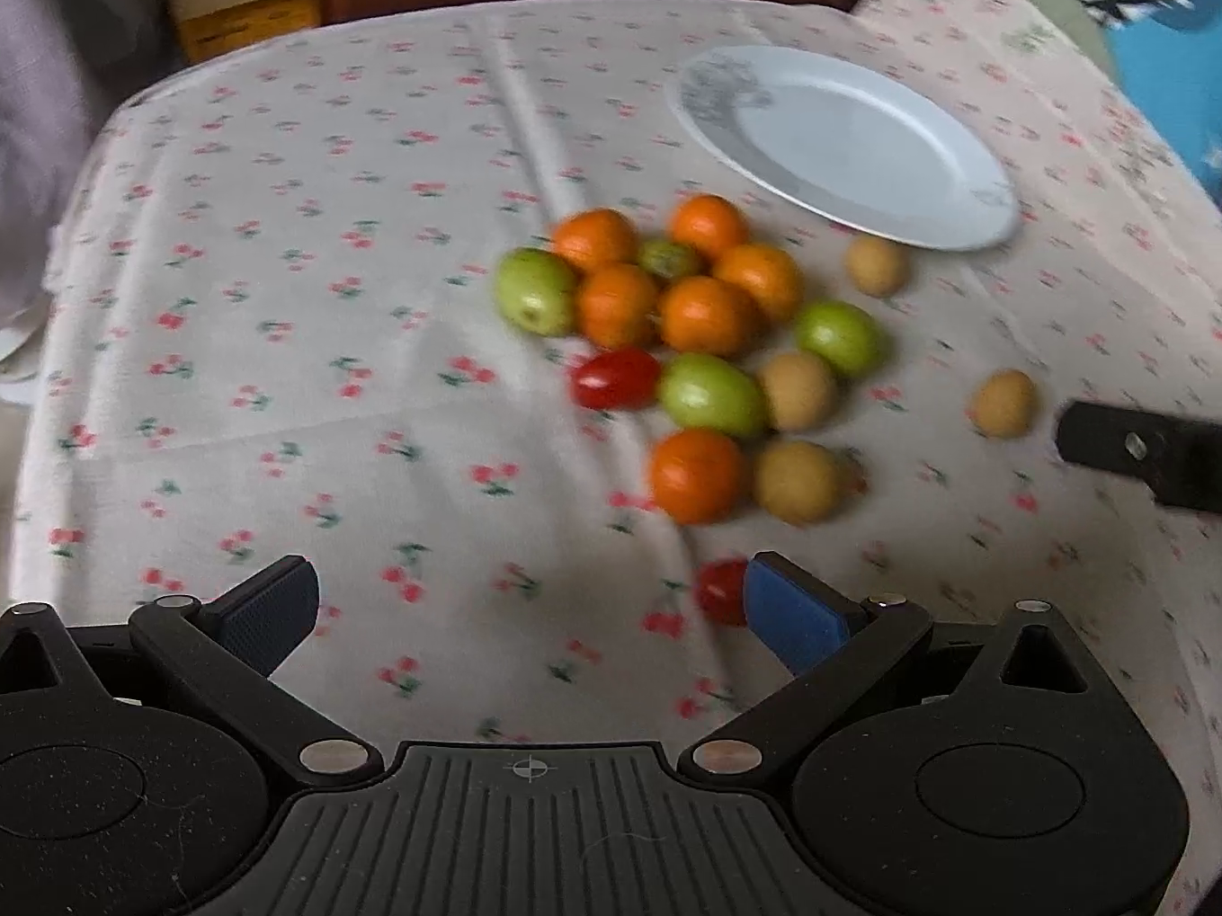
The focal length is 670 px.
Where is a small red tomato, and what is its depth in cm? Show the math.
Position in the image: (619, 380)
Edges: (570, 379), (658, 379)
Span in the image = 658 − 570 = 88 px
Physical span ≈ 3.0 cm
Depth = focal length × physical span ÷ span in the image = 670 × 3.0 ÷ 88 = 22.8 cm
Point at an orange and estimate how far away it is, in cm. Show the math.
Position in the image: (699, 482)
Edges: (651, 491), (744, 460)
Span in the image = √((744 − 651)² + (491 − 460)²) = 98 px
Physical span ≈ 3.0 cm
Depth = focal length × physical span ÷ span in the image = 670 × 3.0 ÷ 98 = 20.5 cm
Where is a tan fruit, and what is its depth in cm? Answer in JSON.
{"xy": [798, 384], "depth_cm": 21.1}
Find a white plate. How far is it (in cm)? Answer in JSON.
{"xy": [843, 140], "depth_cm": 32.9}
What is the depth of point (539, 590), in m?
0.193
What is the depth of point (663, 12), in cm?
42.1
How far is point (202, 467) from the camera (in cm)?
21.2
